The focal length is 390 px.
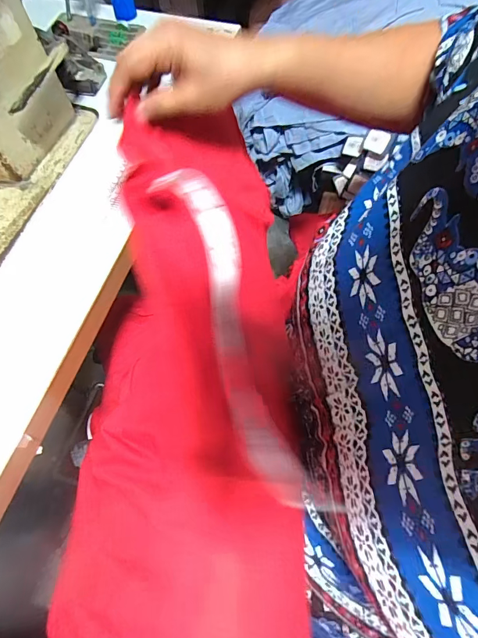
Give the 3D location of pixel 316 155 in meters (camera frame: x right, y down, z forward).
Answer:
(0.153, -0.328, 0.769)

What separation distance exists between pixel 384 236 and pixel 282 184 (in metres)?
0.755

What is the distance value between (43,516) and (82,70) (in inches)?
36.93

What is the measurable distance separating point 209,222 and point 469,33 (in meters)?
0.241

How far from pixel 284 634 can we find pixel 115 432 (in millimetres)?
291

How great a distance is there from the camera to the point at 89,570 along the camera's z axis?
1.332 ft

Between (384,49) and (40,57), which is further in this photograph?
(40,57)

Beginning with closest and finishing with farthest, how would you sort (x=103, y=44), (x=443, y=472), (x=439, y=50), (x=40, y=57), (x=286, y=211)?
(x=443, y=472) → (x=439, y=50) → (x=40, y=57) → (x=103, y=44) → (x=286, y=211)

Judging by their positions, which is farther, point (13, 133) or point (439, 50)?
point (13, 133)

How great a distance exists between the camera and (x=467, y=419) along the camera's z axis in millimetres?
192

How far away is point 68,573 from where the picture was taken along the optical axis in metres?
0.434

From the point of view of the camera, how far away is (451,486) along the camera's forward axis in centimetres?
17.8

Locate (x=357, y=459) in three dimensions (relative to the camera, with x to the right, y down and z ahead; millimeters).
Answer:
(66, 78, 222)

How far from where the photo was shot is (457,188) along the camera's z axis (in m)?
0.209

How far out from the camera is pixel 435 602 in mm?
178

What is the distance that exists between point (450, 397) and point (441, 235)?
0.283 ft

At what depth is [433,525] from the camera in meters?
0.180

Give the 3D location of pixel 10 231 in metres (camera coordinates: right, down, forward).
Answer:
(-0.256, -0.099, 0.419)

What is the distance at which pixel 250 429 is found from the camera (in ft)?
0.663

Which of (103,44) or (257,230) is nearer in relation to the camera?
(257,230)

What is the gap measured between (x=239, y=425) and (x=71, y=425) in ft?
2.914

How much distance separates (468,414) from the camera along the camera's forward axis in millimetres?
193

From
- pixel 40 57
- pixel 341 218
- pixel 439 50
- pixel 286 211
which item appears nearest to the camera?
pixel 341 218
